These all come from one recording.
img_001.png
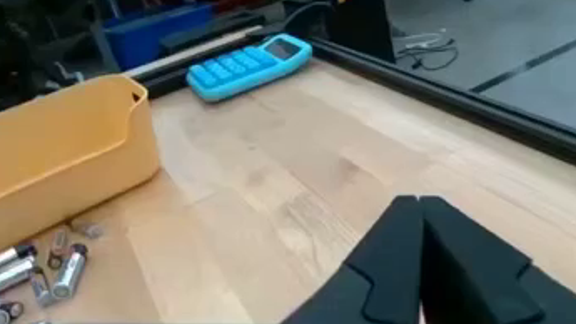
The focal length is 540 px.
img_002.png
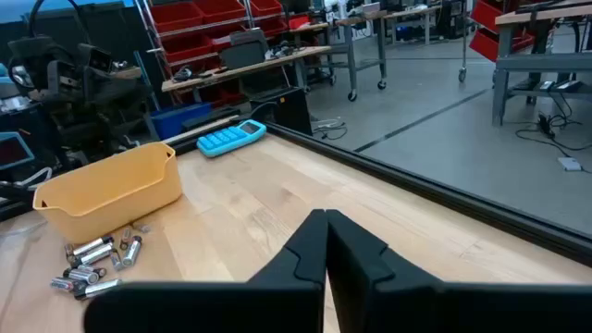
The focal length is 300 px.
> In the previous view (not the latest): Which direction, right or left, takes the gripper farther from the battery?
right
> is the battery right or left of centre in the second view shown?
left
